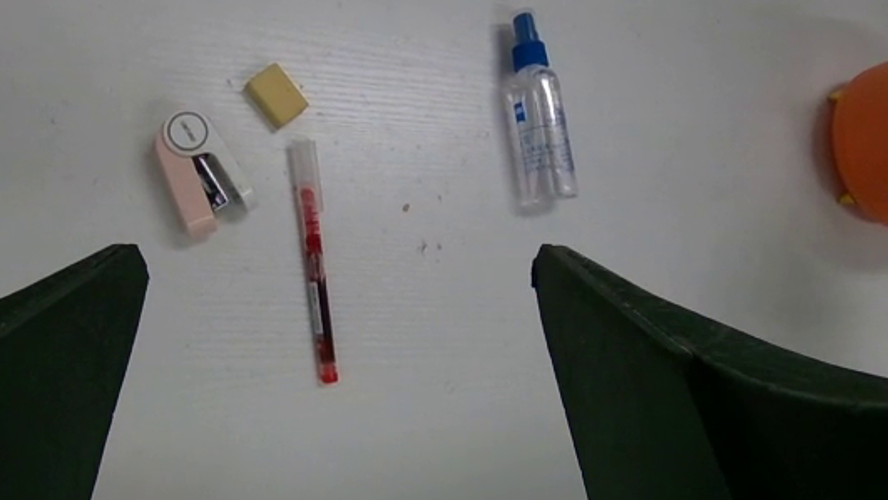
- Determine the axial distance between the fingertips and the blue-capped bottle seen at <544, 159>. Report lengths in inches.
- 7.8 in
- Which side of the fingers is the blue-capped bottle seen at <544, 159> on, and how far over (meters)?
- 0.123 m right
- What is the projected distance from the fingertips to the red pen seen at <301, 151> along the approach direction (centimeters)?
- 17.6 cm
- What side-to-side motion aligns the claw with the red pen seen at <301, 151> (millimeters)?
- 30 mm left
